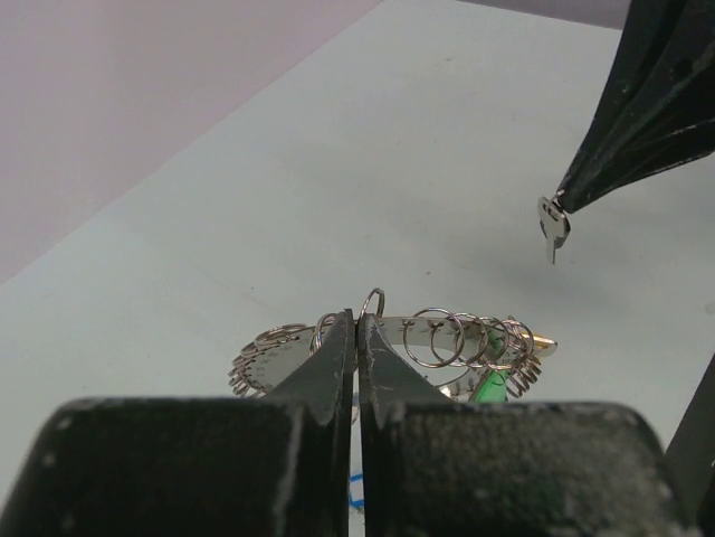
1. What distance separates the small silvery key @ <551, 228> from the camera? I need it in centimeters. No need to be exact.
27
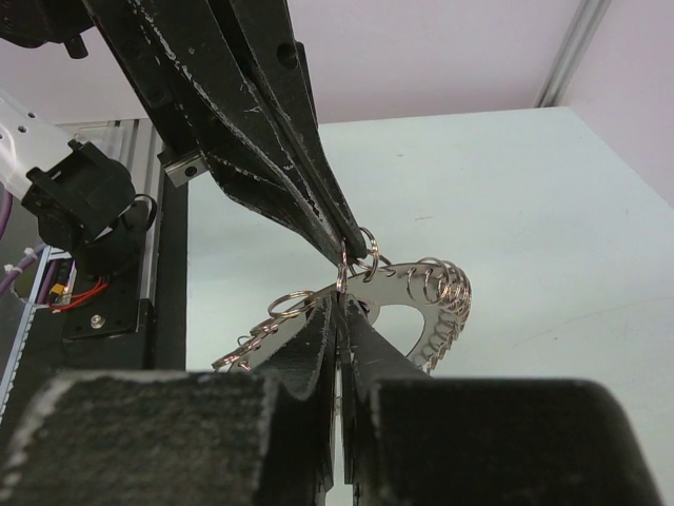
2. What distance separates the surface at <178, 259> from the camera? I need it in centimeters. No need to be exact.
50
